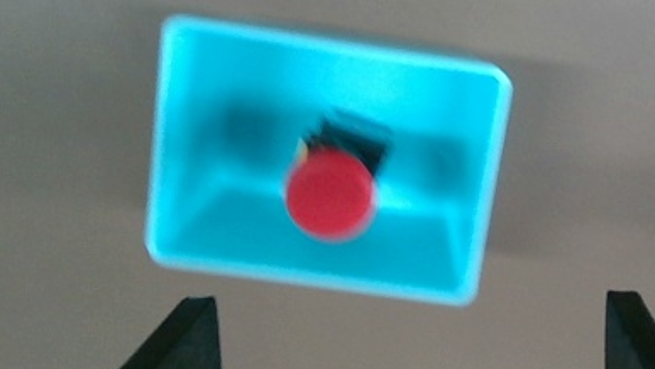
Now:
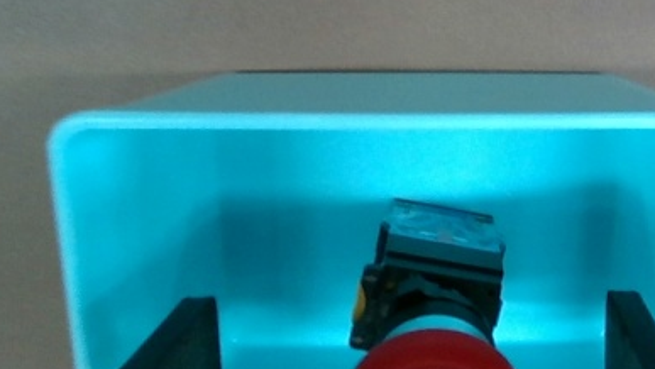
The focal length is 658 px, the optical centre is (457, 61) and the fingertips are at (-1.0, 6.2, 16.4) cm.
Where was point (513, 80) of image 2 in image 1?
[406, 41]
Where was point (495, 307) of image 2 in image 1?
[376, 167]
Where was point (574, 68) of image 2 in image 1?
[446, 42]
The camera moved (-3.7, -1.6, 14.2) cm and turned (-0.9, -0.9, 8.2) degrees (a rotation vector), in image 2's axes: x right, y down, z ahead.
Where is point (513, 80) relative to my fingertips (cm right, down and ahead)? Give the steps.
In image 1: (406, 41)
Lens distortion: small
Corrected for the turn = (406, 41) rotated by (0.9, 0.9, -8.2) degrees = (413, 37)
Disparity in x = 413 - 513 = -100 px
Pixels from centre = 413 - 457 = -44 px
Depth = (focal length * move right - pixels from centre * move ahead) / disparity = (658 * (-3.7) - (-44) * 14.2) / (-100) = (-2434.6 - (-624.8)) / (-100) = -1809.8 / (-100) = 18.1 cm
Right of the camera = (x - centre x) * depth / focal length = (513 - 457) * 18.1 / 658 = 1.5 cm
Down from the camera = (y - centre y) * depth / focal length = (80 - 61) * 18.1 / 658 = 0.5 cm
From the fingertips = (right, down, depth) - fingertips = (1.5, 0.5, 18.1) - (-1.0, 6.2, 16.4) = (2.5, -5.7, 1.7) cm
Between the fingers? no
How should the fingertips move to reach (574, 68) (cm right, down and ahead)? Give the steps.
In image 1: (446, 42)
Lens distortion: small
Corrected for the turn = (446, 42) rotated by (0.9, 0.9, -8.2) degrees = (453, 33)
Disparity in x = 453 - 574 = -121 px
Pixels from centre = 453 - 457 = -4 px
Depth = (focal length * move right - pixels from centre * move ahead) / disparity = (658 * (-3.7) - (-4) * 14.2) / (-121) = (-2434.6 - (-56.8)) / (-121) = -2377.8 / (-121) = 19.7 cm
Right of the camera = (x - centre x) * depth / focal length = (574 - 457) * 19.7 / 658 = 3.5 cm
Down from the camera = (y - centre y) * depth / focal length = (68 - 61) * 19.7 / 658 = 0.2 cm
From the fingertips = (right, down, depth) - fingertips = (3.5, 0.2, 19.7) - (-1.0, 6.2, 16.4) = (4.5, -6.0, 3.3) cm
Between the fingers? no
